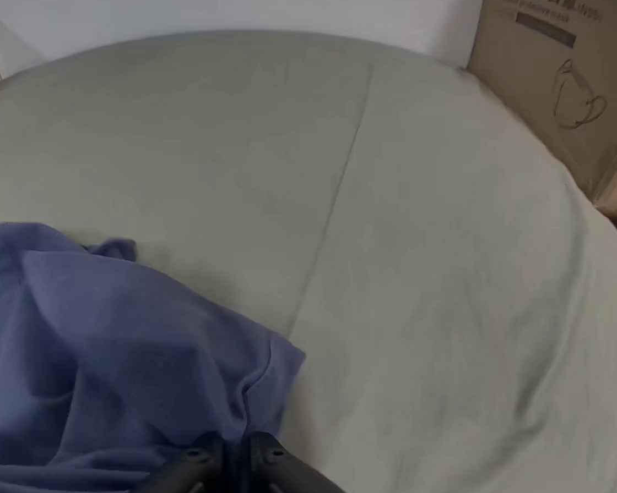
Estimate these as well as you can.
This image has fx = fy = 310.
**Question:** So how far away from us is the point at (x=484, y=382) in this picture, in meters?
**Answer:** 0.146 meters

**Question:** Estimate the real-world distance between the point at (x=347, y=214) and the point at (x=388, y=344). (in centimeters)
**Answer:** 9.4 centimeters

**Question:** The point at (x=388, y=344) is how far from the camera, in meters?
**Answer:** 0.153 meters

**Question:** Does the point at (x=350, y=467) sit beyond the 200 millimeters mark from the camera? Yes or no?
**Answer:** no

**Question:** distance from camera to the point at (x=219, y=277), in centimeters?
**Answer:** 16.4 centimeters

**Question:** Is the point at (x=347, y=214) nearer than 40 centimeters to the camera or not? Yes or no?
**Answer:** yes

